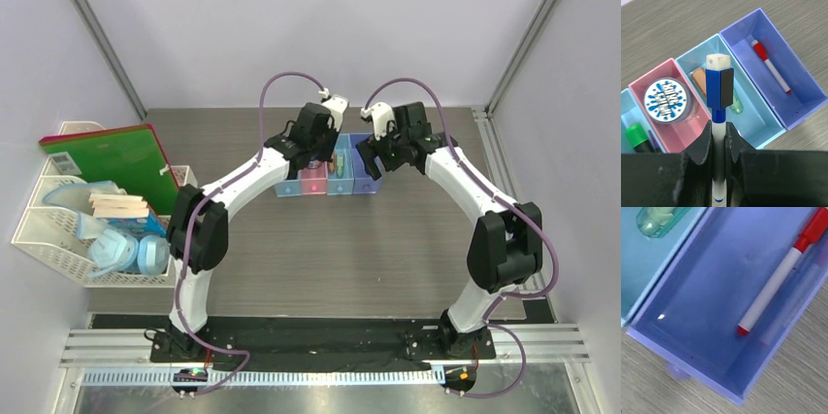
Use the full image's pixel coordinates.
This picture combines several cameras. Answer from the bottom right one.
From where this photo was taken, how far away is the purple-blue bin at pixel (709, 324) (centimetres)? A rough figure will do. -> 28 centimetres or so.
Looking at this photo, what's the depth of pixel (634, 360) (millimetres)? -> Looks like 283 millimetres.
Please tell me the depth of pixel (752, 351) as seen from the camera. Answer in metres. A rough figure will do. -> 0.26 metres from the camera.
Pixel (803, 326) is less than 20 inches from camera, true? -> yes
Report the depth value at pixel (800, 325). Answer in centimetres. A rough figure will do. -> Depth: 29 centimetres.
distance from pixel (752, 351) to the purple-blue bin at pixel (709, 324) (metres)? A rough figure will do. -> Straight line: 0.04 metres.
